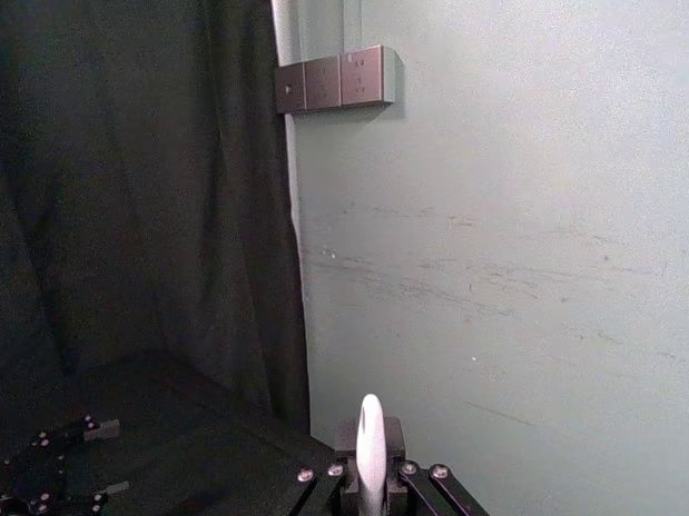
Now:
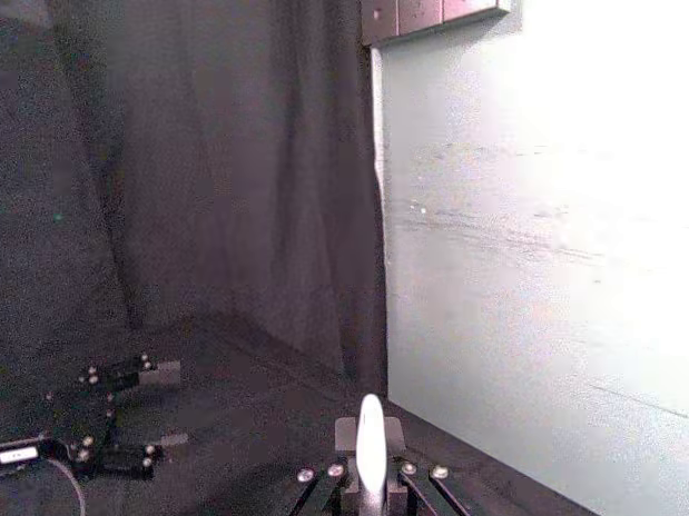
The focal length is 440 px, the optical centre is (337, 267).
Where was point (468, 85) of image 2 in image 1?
[365, 155]
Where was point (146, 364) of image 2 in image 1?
[89, 424]
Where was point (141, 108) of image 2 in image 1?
[70, 172]
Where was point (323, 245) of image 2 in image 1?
[246, 286]
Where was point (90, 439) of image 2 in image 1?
[47, 495]
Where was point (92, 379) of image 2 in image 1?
[44, 442]
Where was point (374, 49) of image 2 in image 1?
[288, 115]
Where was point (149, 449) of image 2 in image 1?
[97, 497]
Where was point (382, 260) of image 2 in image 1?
[300, 297]
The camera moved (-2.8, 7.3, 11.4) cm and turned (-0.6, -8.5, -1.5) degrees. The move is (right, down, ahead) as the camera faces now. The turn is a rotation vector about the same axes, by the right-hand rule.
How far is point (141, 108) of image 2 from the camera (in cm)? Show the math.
In image 1: (70, 172)
Lens distortion: small
Corrected for the turn = (70, 172) rotated by (0.6, 8.5, 1.5) degrees = (154, 169)
Parallax in y = 169 − 108 = 61 px
Pixels from centre = 169 − 267 = -98 px
Depth = (focal length × move down − pixels from centre × move ahead) / parallax = (440 × 7.3 − (-98) × 11.4) / 61 = (3212 − (-1117.2)) / 61 = 4329.2 / 61 = 71.0 cm
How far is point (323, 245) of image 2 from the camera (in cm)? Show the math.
In image 1: (246, 286)
Lens distortion: small
Corrected for the turn = (246, 286) rotated by (0.6, 8.5, 1.5) degrees = (312, 280)
Parallax in y = 280 − 245 = 35 px
Pixels from centre = 280 − 267 = 13 px
Depth = (focal length × move down − pixels from centre × move ahead) / parallax = (440 × 7.3 − 13 × 11.4) / 35 = (3212 − 148.2) / 35 = 3063.8 / 35 = 87.5 cm
